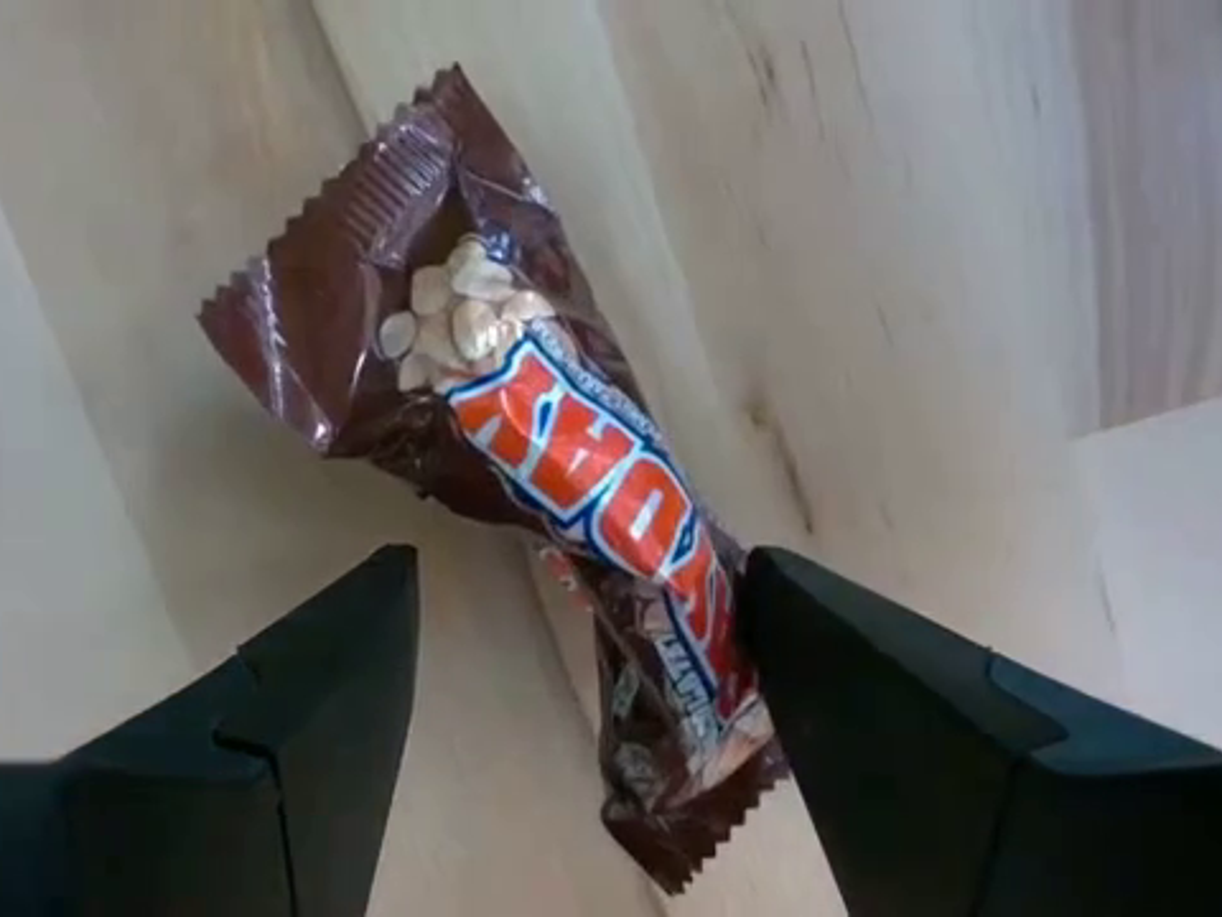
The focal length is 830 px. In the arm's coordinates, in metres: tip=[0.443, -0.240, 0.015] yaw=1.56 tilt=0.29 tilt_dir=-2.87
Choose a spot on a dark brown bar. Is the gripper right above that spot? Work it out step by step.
Dark brown bar: pixel (533, 485)
Where the gripper would land: (609, 594)
Gap right in the image ≈ -0.009 m
Gap up in the image ≈ 0.016 m
Image right, in the arm's axes = (cos(yaw), sin(yaw)) = (cos(1.56), sin(1.56)) = (0.011, 1.000)
Image up, in the arm's axes = (-sin(yaw), cos(yaw)) = (-1.000, 0.011)
Move = gap right × image right + gap up × image up = -0.009 × (0.011, 1.000) + 0.016 × (-1.000, 0.011) = (-0.016, -0.009) m
New position = tip + move = (0.443, -0.240) + (-0.016, -0.009) = (0.427, -0.249) m
Distance to move = √((-0.016)² + (-0.009)²) = 0.018 m
Lined up (within 0.02 m)? 0.018 < 0.02, so yes
